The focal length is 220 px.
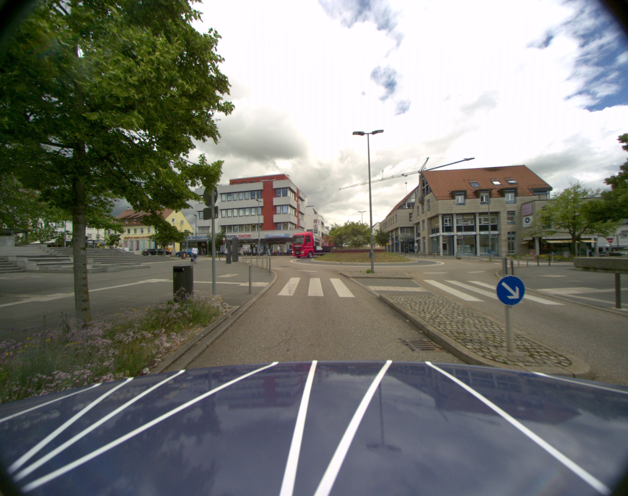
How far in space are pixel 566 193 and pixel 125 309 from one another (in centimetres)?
4361

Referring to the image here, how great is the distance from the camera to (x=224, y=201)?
49.4m

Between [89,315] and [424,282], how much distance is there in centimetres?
1235

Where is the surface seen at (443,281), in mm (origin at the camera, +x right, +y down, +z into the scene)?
(6671, 1607, 11489)

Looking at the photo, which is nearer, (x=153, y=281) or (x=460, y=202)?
(x=153, y=281)

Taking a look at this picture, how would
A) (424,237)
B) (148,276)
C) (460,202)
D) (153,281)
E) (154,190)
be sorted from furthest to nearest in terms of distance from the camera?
1. (424,237)
2. (460,202)
3. (148,276)
4. (153,281)
5. (154,190)

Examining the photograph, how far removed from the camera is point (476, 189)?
3797 cm

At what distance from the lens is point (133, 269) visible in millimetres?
14733

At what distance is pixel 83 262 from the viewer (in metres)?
16.1

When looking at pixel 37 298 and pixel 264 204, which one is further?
pixel 264 204

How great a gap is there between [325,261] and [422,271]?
10.6 meters

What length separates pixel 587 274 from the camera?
39.8 feet

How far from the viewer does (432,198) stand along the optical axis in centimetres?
3919

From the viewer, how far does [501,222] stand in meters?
35.7

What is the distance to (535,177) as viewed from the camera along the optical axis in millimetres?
38547

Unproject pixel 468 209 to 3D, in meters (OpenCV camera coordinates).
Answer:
(25.16, -6.75, 36.09)

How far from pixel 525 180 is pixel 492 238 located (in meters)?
12.8

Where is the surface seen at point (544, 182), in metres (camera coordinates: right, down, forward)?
(38.84, -11.43, 37.35)

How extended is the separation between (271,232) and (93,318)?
38795 mm

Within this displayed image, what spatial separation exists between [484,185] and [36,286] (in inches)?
2048

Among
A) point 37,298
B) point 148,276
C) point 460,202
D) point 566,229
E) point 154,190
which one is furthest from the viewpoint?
point 460,202

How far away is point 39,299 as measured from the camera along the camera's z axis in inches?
265

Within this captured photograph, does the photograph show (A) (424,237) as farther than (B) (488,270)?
Yes
